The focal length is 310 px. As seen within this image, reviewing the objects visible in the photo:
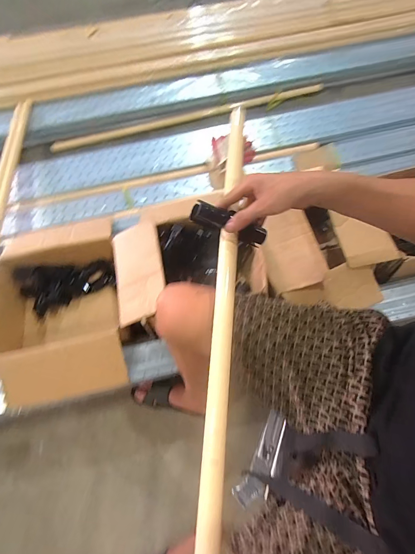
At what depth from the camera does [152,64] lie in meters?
1.284

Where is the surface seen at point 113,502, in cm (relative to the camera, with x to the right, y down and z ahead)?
(-24.4, 58.2, 79.1)

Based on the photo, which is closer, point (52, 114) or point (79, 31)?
point (52, 114)

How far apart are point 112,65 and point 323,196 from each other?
4.205 feet

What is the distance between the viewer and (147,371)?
77.0 cm

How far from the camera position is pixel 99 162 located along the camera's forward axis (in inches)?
43.57

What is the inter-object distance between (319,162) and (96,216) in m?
0.812

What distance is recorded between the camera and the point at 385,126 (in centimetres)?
116.8

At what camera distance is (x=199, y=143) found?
1164 millimetres

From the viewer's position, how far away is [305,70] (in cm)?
132.4

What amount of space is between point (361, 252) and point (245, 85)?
0.921 metres

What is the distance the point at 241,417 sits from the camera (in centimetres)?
87.4

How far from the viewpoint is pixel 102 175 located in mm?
1113

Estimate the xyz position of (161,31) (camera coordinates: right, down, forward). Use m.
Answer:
(-0.200, -1.054, 1.313)

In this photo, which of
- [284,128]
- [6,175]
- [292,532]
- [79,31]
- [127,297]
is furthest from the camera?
[79,31]

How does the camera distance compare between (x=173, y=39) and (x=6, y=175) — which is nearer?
(x=6, y=175)

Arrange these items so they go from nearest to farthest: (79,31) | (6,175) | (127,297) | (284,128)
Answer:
(127,297)
(6,175)
(284,128)
(79,31)

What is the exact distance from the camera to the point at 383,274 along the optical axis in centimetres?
84.8

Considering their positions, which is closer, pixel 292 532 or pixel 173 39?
pixel 292 532

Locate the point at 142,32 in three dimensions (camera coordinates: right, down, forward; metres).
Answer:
(-0.281, -1.062, 1.330)

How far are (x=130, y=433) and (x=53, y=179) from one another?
34.94 inches

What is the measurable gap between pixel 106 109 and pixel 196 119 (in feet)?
1.227

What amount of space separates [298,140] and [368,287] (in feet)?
2.140
